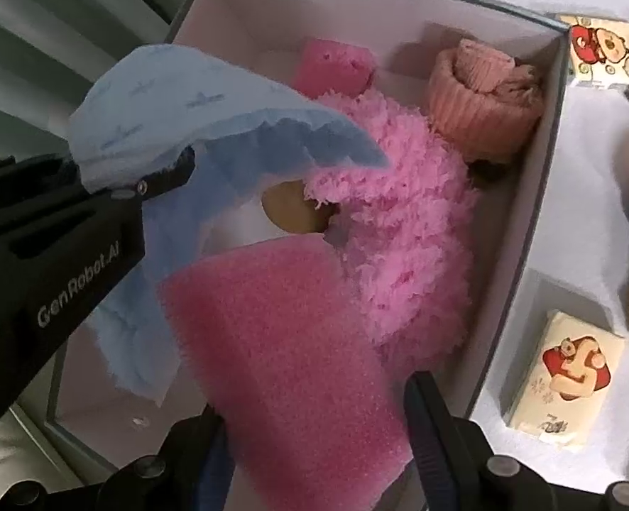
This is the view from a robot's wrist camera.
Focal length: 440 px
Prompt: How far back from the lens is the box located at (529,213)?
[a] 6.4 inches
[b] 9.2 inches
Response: a

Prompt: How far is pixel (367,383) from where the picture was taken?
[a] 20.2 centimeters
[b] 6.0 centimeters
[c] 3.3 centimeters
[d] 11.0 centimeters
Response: d

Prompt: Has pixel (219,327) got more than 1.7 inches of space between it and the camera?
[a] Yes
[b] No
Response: a

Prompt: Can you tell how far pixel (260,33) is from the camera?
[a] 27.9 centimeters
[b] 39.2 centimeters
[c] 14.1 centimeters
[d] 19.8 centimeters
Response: a

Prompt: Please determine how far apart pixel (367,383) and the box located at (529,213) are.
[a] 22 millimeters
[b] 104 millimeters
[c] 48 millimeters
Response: b

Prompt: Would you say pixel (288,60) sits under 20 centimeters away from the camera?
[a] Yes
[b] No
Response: b

